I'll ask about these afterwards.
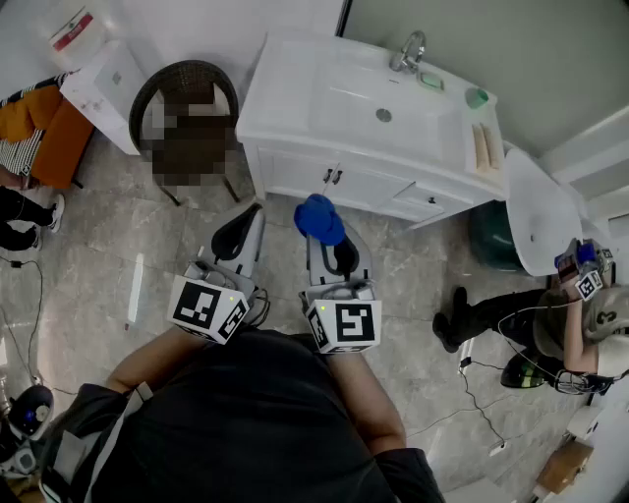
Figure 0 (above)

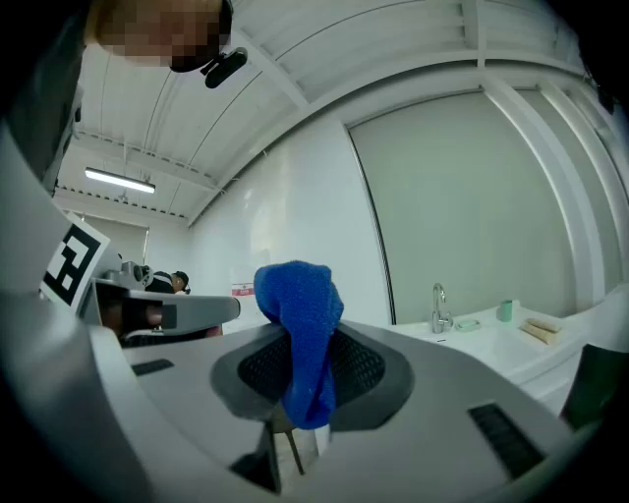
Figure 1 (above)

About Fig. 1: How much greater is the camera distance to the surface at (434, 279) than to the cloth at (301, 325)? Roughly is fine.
Roughly 0.76 m
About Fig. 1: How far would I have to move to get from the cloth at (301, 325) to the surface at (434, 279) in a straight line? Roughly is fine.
Roughly 1.13 m
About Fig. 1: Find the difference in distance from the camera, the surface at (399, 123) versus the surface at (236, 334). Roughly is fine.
Roughly 1.04 m
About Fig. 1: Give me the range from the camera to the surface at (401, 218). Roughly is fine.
Roughly 1.02 m
